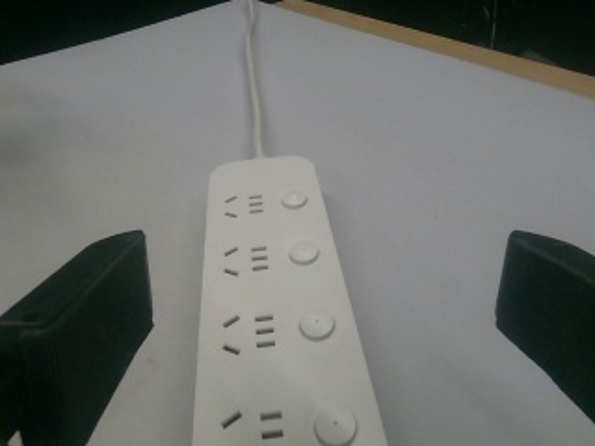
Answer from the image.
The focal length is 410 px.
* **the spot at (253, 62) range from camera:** 0.468 m
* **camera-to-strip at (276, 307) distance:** 0.179 m
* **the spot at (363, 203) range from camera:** 0.279 m
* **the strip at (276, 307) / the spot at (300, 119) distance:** 0.228 m
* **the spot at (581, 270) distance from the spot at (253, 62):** 0.450 m
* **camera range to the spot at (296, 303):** 0.180 m
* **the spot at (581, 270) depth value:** 0.076 m
